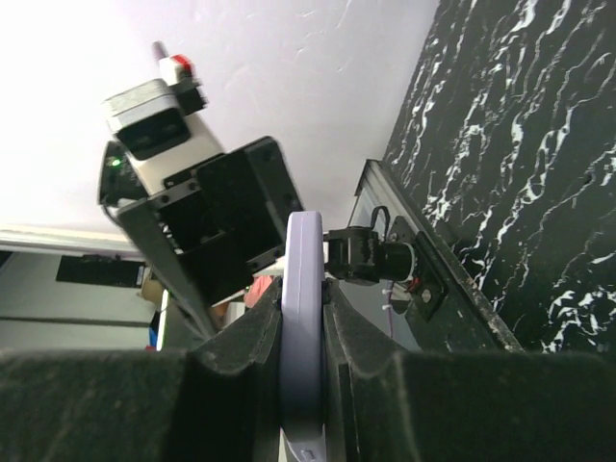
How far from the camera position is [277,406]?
88mm

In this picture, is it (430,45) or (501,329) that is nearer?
(501,329)

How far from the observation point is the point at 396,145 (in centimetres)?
72.9

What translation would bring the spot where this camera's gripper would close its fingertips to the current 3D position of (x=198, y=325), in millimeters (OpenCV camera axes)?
(-68, 38, 89)

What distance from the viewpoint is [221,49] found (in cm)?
67.3

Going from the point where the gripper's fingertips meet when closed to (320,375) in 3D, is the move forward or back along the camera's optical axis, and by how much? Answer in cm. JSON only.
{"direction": "back", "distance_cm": 5.4}

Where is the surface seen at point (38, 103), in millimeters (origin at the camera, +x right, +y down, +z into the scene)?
(-493, -240, 682)

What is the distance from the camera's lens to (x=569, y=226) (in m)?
0.354

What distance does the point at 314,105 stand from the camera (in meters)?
0.754

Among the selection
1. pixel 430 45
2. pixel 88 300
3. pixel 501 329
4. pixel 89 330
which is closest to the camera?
pixel 501 329

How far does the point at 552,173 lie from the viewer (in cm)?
37.8

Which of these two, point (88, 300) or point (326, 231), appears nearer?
point (326, 231)

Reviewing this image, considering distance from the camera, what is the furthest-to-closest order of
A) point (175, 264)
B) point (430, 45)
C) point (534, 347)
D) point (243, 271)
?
point (430, 45) → point (534, 347) → point (243, 271) → point (175, 264)

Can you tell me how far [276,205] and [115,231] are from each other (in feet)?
2.396

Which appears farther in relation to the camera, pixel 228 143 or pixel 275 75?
pixel 228 143

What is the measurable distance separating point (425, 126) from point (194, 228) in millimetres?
489

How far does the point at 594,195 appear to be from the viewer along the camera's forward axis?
0.333 metres

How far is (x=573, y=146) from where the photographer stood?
35.8cm

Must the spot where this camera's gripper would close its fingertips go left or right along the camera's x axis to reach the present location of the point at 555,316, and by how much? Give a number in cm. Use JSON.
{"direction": "right", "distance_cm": 23.8}

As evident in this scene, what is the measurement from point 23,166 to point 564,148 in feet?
2.963

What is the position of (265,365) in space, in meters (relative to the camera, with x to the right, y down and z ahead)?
(-0.008, 0.023, 0.066)

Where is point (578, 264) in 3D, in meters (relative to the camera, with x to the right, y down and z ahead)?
(0.247, 0.027, 0.340)

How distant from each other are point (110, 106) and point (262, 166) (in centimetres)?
9.6

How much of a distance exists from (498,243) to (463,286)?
0.270 ft

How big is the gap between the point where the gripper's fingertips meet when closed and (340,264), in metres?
0.408

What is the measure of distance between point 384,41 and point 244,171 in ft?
1.904

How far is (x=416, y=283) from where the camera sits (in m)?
0.597
